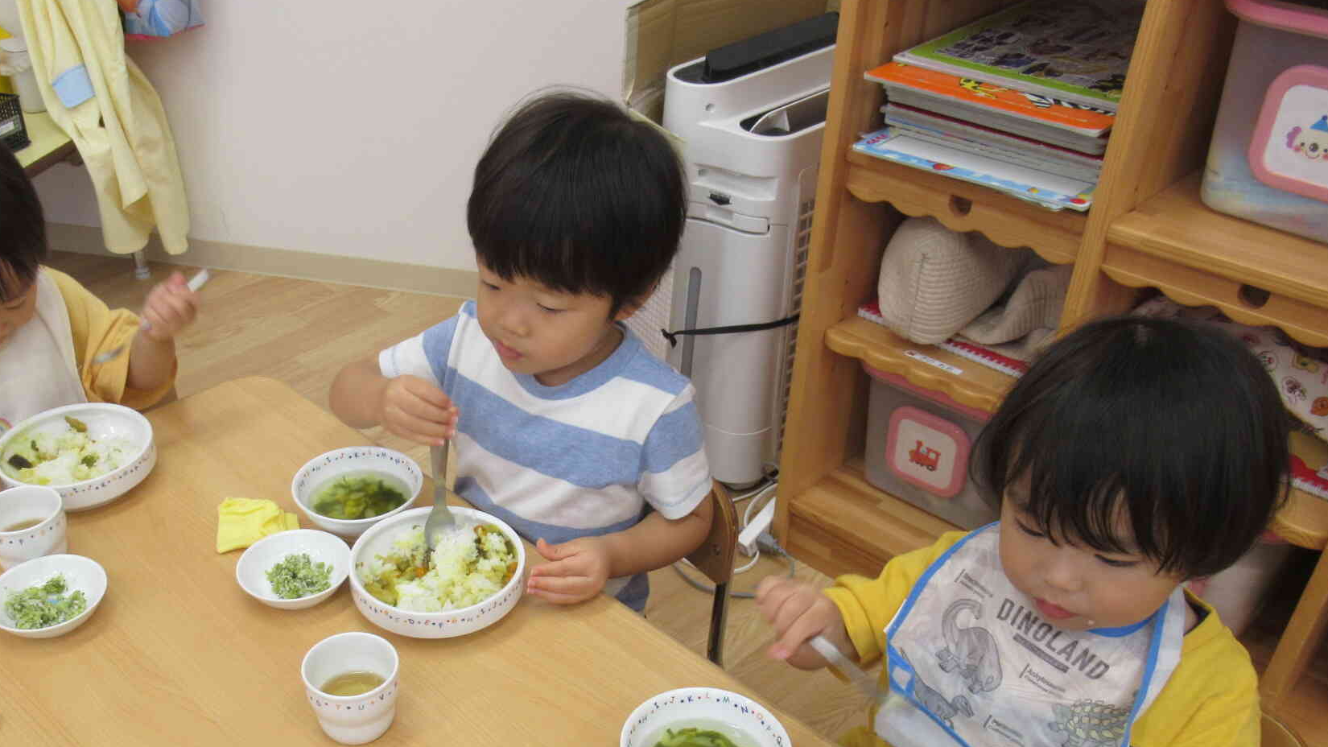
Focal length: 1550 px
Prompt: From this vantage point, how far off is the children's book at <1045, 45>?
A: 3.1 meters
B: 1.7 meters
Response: B: 1.7 meters

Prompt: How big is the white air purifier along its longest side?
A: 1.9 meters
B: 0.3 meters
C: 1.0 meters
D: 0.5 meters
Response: D: 0.5 meters

